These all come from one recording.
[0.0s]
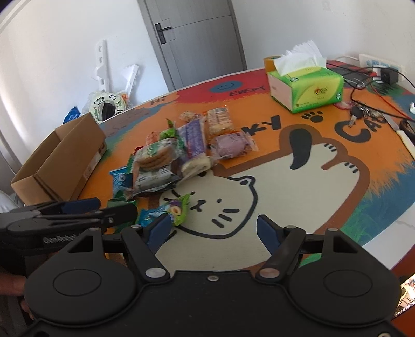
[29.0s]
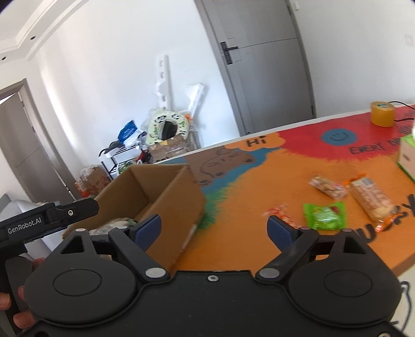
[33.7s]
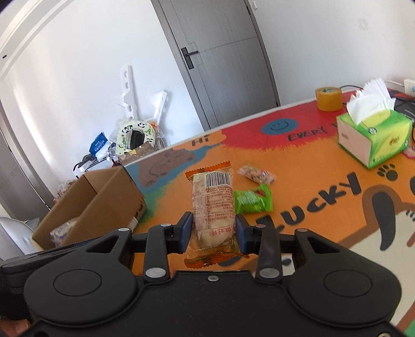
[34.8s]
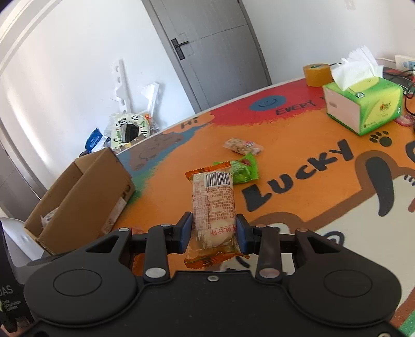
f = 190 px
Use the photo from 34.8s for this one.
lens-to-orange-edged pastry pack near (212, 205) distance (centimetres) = 14
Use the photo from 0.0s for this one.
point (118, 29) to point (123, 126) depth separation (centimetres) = 85
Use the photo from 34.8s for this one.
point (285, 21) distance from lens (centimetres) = 94
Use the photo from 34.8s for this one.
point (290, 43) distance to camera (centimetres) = 105
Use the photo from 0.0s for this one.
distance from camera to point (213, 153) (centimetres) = 26
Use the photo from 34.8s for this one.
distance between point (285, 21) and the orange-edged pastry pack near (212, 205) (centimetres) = 139
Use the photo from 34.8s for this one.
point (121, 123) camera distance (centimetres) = 154
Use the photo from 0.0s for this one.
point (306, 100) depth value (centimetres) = 30
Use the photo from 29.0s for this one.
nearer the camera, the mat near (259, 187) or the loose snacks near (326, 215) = loose snacks
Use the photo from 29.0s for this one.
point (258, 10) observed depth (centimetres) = 130
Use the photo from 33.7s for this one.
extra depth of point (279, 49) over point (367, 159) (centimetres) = 110
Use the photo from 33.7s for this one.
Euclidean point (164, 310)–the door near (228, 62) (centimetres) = 197
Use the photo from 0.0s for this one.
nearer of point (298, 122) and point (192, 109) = point (298, 122)
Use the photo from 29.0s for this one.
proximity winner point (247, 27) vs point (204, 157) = point (204, 157)
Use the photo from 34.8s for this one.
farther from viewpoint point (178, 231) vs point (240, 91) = point (240, 91)
